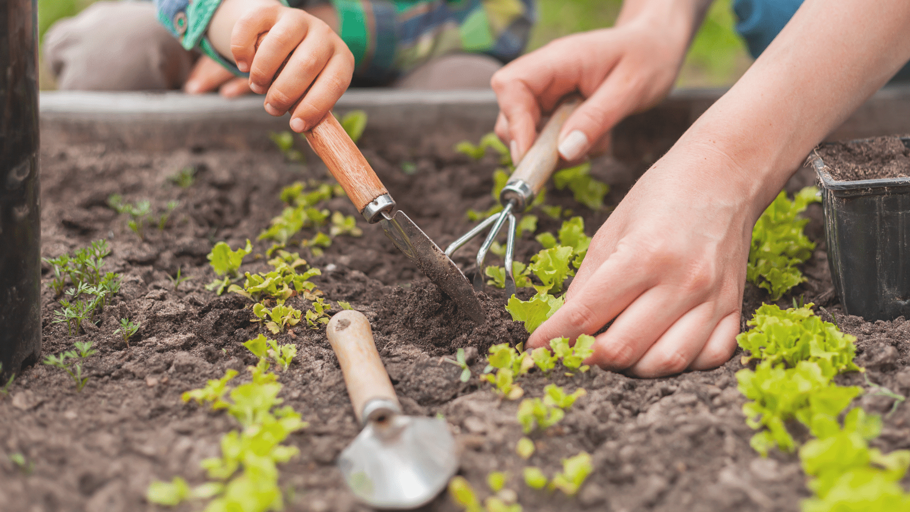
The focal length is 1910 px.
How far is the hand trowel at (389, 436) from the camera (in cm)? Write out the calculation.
Opposite edges: (327, 325), (446, 483)
Real size ≈ 8.8 cm
Apparent size = sqrt((446 - 327)^2 + (483 - 325)^2) = 198 px
Distance = focal length * real size / apparent size = 1910 * 8.8 / 198 = 84.9 cm
